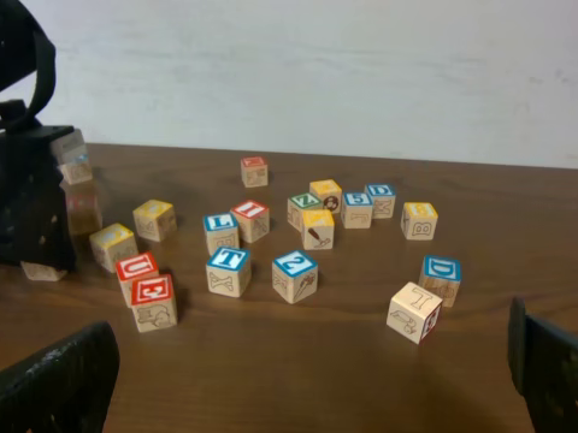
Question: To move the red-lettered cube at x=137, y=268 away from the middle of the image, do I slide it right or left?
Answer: Left.

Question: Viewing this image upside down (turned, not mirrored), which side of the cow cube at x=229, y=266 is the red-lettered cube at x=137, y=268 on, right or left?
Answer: Right.

